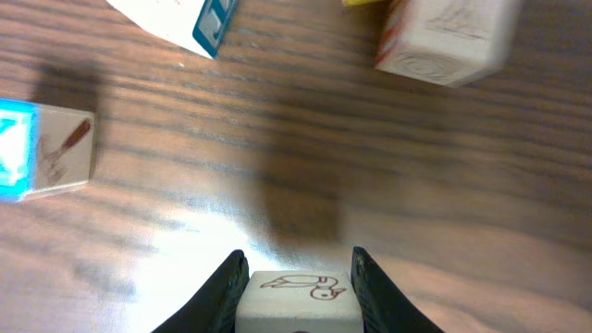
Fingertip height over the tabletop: 0.03 m.
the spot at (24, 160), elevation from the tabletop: 0.03 m.
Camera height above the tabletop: 0.13 m.
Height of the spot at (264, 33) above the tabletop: 0.00 m.
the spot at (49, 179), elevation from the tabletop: 0.02 m.
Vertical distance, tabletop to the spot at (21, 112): 0.03 m.
